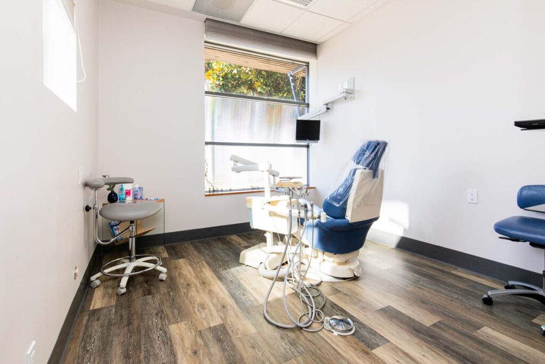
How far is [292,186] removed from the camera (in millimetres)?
1816

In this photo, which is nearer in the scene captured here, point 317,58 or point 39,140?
point 39,140

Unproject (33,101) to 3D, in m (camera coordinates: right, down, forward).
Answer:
(-0.92, -0.31, 1.06)

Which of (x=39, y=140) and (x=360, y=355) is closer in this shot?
(x=39, y=140)

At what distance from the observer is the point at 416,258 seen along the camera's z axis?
2871mm

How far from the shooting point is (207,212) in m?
3.64

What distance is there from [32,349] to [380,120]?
346 centimetres

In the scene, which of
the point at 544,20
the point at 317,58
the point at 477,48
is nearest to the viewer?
the point at 544,20

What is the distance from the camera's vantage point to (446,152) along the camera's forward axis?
2.69 meters

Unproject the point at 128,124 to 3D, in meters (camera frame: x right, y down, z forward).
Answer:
(-1.66, -0.66, 3.16)

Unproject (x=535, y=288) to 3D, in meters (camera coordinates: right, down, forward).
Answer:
(1.86, 0.75, 1.95)

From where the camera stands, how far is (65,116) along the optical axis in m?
1.56

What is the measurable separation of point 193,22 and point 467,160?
11.4 feet

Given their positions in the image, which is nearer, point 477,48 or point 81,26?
point 81,26

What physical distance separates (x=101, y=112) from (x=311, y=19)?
2.76 m

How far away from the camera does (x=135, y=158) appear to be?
126 inches

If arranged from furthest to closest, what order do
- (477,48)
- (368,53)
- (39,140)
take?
(368,53) > (477,48) > (39,140)

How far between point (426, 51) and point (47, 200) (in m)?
3.36

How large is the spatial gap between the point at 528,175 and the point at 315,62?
3199 millimetres

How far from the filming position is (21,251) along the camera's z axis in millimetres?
955

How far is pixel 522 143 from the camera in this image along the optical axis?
7.19ft

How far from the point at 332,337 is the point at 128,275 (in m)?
1.63

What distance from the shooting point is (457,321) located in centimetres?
175
